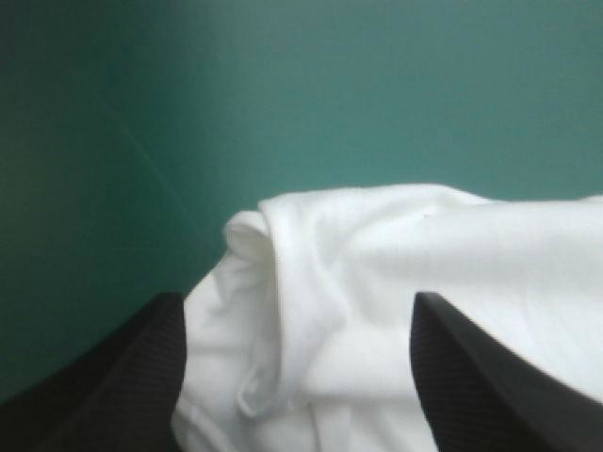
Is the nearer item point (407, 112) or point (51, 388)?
point (51, 388)

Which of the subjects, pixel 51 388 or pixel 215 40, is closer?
pixel 51 388

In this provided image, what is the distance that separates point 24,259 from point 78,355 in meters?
0.04

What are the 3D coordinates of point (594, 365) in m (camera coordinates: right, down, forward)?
(0.115, 0.064, 0.183)

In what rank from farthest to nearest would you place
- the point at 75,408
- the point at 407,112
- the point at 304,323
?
the point at 407,112 → the point at 304,323 → the point at 75,408

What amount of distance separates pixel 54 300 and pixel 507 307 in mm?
177

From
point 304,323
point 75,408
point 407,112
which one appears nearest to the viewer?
point 75,408

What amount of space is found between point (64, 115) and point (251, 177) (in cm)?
8.6

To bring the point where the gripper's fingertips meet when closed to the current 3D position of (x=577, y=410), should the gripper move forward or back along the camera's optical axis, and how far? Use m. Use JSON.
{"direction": "back", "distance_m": 0.051}

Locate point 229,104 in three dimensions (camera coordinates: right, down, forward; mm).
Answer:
(-32, -46, 216)

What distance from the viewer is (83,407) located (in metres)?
0.07

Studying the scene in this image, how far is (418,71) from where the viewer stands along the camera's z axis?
232 millimetres

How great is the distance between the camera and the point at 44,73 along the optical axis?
21.3 cm

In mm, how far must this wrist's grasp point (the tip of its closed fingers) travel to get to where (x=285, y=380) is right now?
51

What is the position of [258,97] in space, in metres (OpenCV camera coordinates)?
(-0.019, -0.049, 0.219)

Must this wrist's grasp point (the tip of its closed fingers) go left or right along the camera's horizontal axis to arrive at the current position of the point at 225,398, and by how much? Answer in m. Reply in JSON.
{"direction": "left", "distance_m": 0.027}

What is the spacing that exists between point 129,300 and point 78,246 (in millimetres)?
31

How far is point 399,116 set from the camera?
0.730ft

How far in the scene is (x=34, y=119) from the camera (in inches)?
8.06

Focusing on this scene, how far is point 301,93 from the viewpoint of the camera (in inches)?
8.73

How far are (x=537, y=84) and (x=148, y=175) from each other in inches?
7.63

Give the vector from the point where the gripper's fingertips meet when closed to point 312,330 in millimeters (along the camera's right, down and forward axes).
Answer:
(3, 14, 47)

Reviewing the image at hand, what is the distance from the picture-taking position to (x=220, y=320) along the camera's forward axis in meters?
0.18

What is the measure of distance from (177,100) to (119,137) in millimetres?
31

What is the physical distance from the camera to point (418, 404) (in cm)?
17.1

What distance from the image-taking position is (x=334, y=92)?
0.734 feet

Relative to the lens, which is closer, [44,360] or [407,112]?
[44,360]
